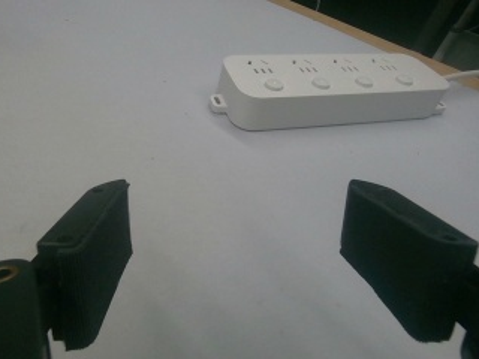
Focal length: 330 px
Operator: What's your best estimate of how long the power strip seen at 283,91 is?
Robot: around 20.0 cm
